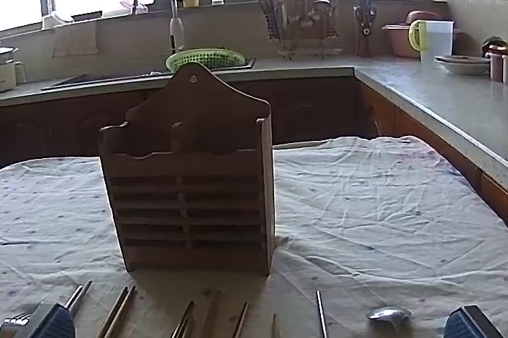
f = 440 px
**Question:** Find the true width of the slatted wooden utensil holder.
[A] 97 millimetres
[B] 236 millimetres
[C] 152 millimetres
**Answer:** C

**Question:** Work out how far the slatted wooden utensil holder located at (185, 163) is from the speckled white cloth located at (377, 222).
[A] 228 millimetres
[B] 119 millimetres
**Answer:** A

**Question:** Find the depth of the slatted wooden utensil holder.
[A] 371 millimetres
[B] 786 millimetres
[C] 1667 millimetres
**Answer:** A

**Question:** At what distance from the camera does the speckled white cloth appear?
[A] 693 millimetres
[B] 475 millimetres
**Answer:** B

